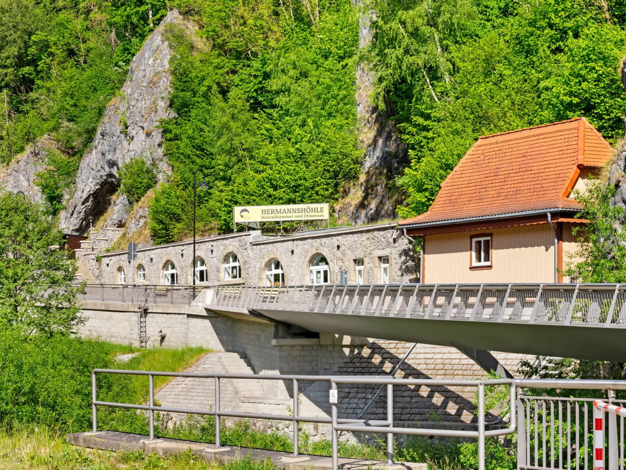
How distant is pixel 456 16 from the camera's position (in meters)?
40.0

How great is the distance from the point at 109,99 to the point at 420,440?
218 feet

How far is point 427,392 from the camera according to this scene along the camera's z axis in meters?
24.8

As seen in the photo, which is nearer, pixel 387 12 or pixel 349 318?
pixel 349 318

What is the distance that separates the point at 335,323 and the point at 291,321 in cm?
511

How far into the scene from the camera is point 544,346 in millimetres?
17596

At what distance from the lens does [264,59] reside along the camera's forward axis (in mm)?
66586

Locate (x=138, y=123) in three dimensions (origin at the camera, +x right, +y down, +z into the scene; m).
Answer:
(-15.10, -9.66, 70.02)

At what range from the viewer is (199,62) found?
6968 centimetres

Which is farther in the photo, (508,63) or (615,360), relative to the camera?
(508,63)

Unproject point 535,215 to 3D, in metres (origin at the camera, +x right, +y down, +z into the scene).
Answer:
(6.92, -0.59, 25.05)

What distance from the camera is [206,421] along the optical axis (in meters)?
11.8

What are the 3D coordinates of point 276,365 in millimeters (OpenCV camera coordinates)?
(-1483, 5318, 32946)

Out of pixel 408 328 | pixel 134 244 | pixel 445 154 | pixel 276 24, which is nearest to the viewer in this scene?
pixel 408 328

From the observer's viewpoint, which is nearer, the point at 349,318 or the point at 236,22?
the point at 349,318

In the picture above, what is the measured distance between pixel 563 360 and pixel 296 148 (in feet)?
103

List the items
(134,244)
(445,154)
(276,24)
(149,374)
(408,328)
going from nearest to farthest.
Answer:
(149,374)
(408,328)
(445,154)
(134,244)
(276,24)

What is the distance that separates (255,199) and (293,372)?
19.4 metres

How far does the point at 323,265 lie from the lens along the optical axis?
123ft

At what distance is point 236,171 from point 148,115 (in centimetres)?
1567

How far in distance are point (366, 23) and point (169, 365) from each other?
959 inches

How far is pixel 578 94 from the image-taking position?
31.7 m

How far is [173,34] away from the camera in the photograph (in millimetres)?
72698
